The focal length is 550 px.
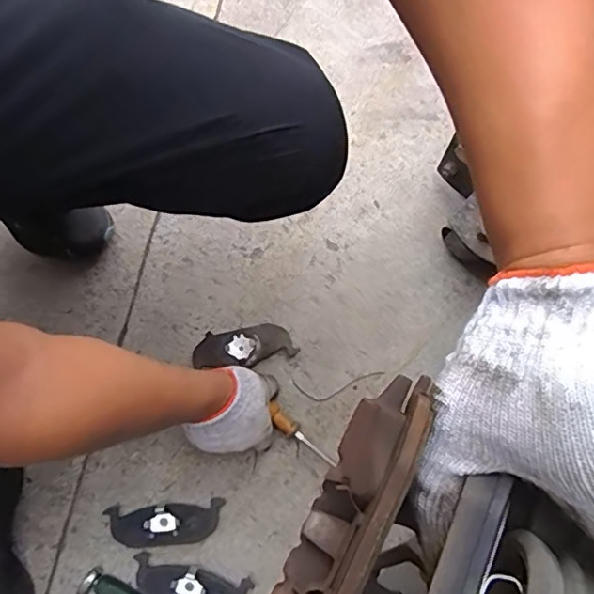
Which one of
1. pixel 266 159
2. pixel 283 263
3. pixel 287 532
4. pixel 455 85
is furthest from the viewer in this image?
pixel 283 263

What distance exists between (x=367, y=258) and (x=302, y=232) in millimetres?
98

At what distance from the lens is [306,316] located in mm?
743

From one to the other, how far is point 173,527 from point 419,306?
420mm

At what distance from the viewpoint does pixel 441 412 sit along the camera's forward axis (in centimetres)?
20.2

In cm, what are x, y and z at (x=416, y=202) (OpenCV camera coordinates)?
(17.2, -13.5, 78.4)

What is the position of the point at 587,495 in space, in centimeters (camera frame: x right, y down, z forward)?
(9.0, 6.2, 16.9)

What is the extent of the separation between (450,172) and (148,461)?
53.9cm

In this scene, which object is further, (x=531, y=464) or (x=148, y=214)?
(x=148, y=214)

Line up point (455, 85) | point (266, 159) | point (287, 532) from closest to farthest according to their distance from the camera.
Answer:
point (455, 85), point (266, 159), point (287, 532)

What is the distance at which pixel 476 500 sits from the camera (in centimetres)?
19.5

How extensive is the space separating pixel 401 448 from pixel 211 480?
546 mm

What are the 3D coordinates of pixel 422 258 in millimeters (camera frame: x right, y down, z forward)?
(175, -53, 763)

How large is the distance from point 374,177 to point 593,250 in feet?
2.047

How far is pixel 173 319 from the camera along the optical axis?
738mm

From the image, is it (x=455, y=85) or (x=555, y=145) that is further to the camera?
(x=455, y=85)

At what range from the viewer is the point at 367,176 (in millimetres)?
796

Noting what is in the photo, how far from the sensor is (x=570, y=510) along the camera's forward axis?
178 millimetres

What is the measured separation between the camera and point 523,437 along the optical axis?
0.183 meters

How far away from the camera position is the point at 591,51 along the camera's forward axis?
191 mm

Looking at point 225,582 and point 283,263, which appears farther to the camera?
point 283,263

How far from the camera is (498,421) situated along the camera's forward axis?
189mm

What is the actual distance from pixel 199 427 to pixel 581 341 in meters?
0.483
